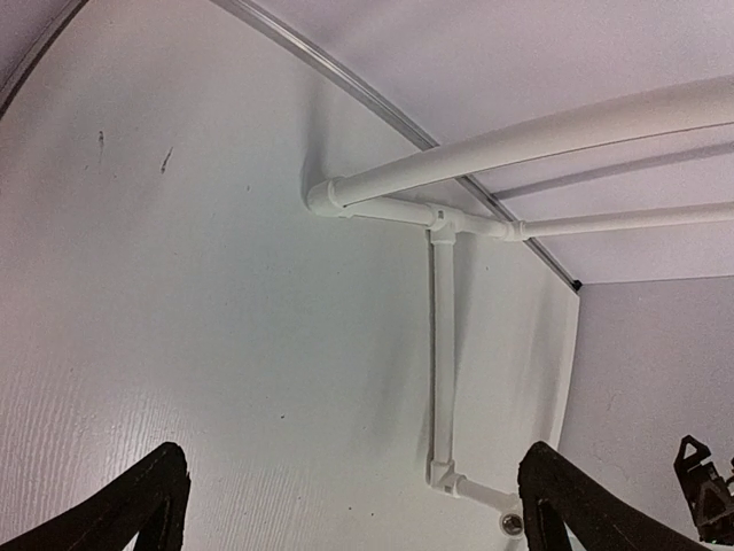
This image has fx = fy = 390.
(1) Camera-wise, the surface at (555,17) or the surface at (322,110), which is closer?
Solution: The surface at (555,17)
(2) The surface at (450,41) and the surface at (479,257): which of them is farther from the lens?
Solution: The surface at (479,257)
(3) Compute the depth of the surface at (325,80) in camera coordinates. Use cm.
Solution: ~42.8 cm
